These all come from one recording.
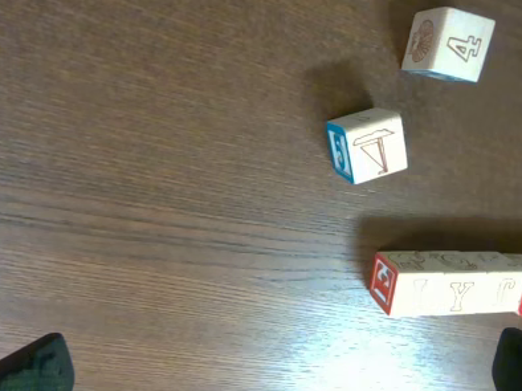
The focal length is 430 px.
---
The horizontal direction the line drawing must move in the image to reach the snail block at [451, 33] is right.
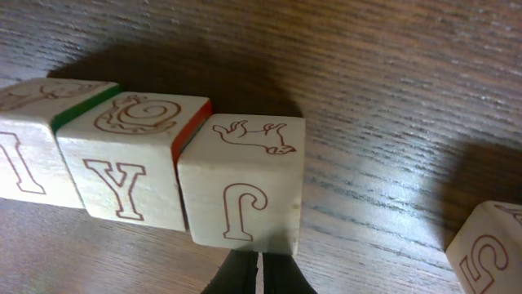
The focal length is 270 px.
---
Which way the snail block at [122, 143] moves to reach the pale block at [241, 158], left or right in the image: right.
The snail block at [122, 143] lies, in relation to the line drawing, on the left side of it in the image.
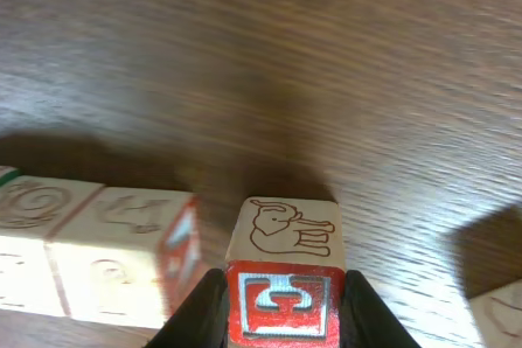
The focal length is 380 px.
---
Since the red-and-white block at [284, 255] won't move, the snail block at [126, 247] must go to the right in the image to meet it.
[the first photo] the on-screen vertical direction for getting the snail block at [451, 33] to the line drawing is down
